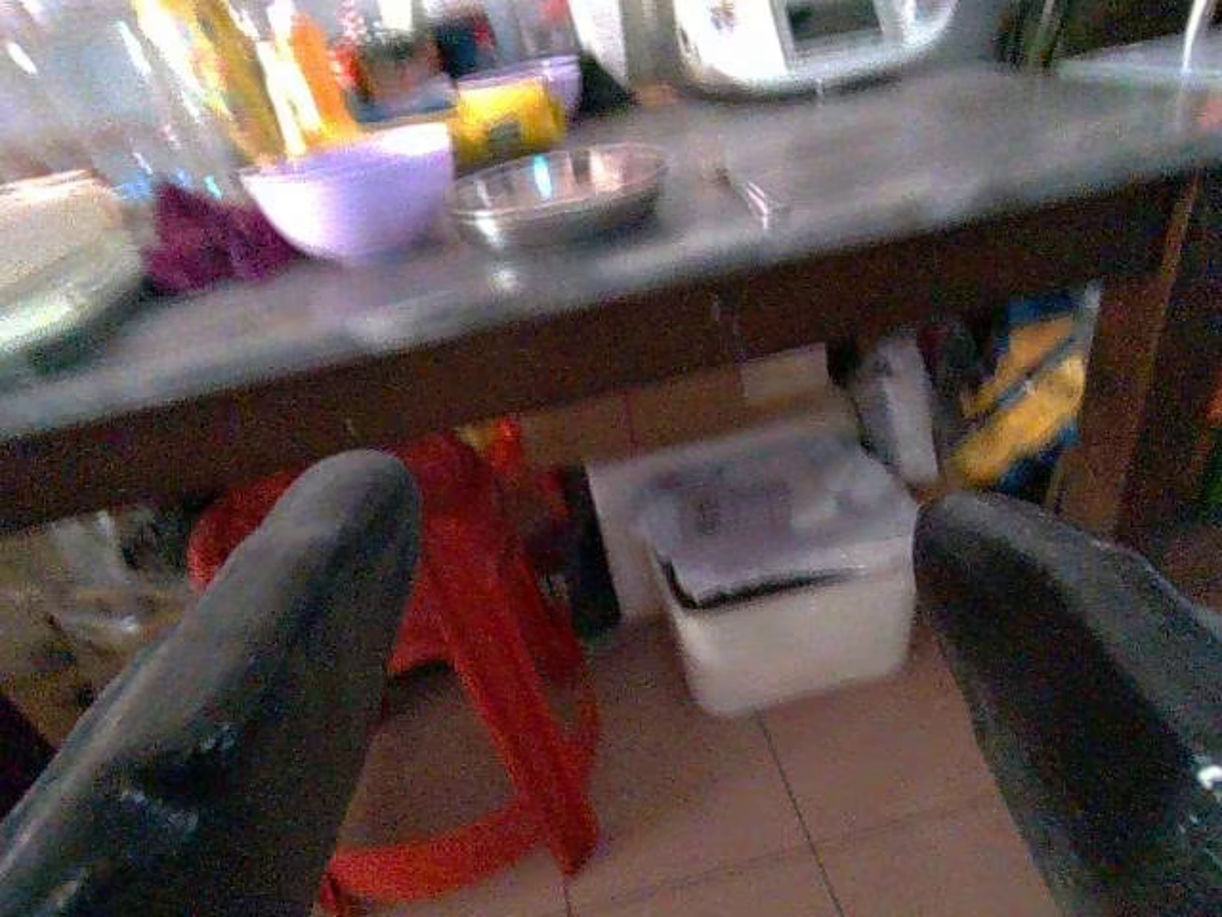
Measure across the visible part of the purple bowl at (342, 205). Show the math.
Real span ≈ 12.8 cm
Edges: (274, 225), (452, 174)
Span in pixels = √((452 - 274)² + (225 - 174)²) = 185 px
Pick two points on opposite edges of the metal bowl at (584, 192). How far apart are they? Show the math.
Real span ≈ 13.2 cm
Edges: (452, 213), (661, 180)
Span in pixels = √((661 - 452)² + (213 - 180)²) = 212 px
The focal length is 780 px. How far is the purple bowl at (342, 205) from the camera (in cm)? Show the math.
Distance = focal length · real span / span in pixels = 780 · 12.8 / 185 = 54.0 cm
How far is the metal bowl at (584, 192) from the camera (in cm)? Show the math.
Distance = focal length · real span / span in pixels = 780 · 13.2 / 212 = 48.6 cm
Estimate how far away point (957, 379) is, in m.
1.008
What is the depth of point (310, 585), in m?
0.070
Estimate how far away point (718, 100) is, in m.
0.845
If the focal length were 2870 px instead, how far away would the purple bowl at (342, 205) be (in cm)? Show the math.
Distance = focal length · real span / span in pixels = 2870 · 12.8 / 185 = 198.6 cm
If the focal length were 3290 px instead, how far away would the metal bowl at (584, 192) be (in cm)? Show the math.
Distance = focal length · real span / span in pixels = 3290 · 13.2 / 212 = 204.8 cm
